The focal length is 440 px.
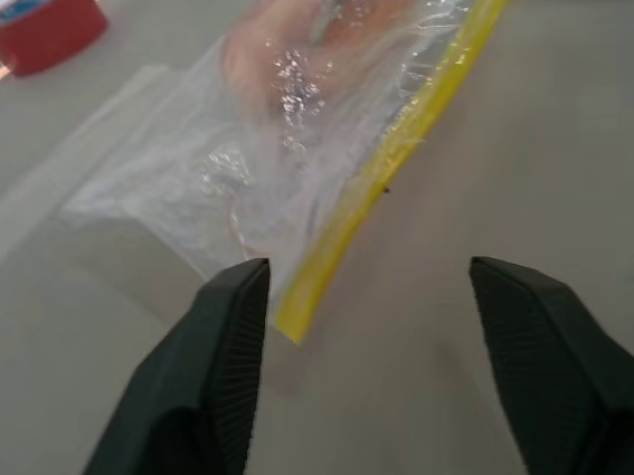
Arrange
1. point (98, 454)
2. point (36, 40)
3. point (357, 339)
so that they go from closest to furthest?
1. point (98, 454)
2. point (357, 339)
3. point (36, 40)

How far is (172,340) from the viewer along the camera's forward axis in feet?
0.222

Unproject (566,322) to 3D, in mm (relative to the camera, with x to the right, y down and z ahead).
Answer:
(39, 13, 67)

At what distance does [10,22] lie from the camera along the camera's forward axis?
426 mm

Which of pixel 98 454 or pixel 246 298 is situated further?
pixel 246 298

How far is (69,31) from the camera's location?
1.466ft

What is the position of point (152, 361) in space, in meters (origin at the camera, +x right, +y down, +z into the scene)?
(-0.024, 0.018, 0.065)

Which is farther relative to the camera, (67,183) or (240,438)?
(67,183)

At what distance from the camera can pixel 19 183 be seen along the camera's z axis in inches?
11.38

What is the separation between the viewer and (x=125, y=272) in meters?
0.185

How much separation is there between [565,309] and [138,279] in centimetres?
15.6

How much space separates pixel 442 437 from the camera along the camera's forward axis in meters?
0.089

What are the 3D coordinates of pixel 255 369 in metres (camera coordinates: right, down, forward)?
(-0.011, 0.024, 0.081)

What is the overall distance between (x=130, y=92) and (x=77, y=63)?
0.156 meters

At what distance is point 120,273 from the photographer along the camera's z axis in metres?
0.186

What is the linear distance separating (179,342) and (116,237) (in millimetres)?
153

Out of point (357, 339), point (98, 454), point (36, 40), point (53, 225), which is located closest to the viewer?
point (98, 454)

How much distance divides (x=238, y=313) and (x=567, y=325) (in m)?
0.052

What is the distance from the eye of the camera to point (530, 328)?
74mm

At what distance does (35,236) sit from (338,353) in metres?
0.196

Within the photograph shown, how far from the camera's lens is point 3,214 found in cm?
26.9

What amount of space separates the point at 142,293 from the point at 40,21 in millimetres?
403
